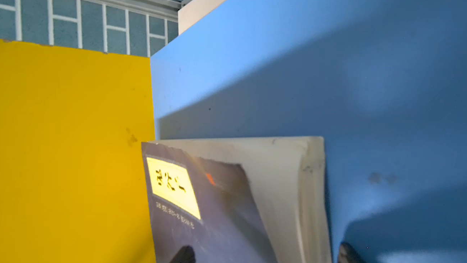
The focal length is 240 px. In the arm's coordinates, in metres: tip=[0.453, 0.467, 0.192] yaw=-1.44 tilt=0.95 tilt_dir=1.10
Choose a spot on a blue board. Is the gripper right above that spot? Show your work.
Blue board: at (412, 41)
Going straight down, the gripper lands at: (269, 252)
Offset right in the image ≈ 0.047 m
Offset up in the image ≈ 0.073 m
Image right, in the arm's axes = (cos(yaw), sin(yaw)) = (cos(-1.44), sin(-1.44)) = (0.130, -0.991)
Image up, in the arm's axes = (-sin(yaw), cos(yaw)) = (0.991, 0.130)
Move = offset right * image right + offset up * image up = 0.047 * (0.130, -0.991) + 0.073 * (0.991, 0.130) = (0.078, -0.037) m
New position = tip + move = (0.453, 0.467) + (0.078, -0.037) = (0.531, 0.430) m
Distance to move = sqrt(0.078^2 + (-0.037)^2) = 0.086 m
Lined up (within 0.02 m)? 0.086 >= 0.02, so no
